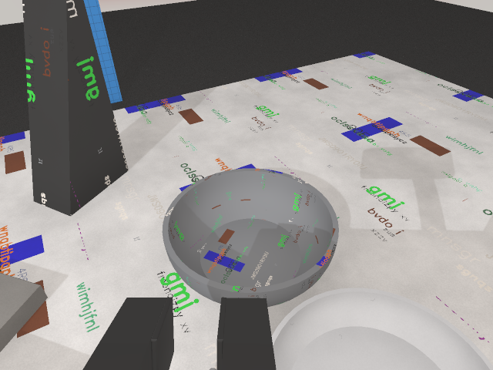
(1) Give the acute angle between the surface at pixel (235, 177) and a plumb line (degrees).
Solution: 3
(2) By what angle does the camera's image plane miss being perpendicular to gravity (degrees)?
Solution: 52
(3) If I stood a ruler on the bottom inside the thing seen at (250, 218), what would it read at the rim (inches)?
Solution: 1.3
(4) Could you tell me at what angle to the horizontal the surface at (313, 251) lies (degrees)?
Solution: 45
